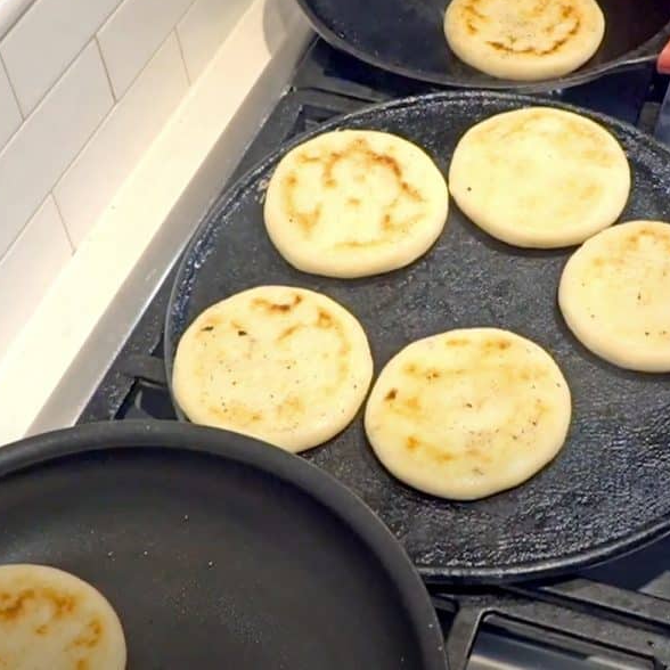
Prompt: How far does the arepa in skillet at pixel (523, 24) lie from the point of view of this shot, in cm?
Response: The depth is 110.8 cm.

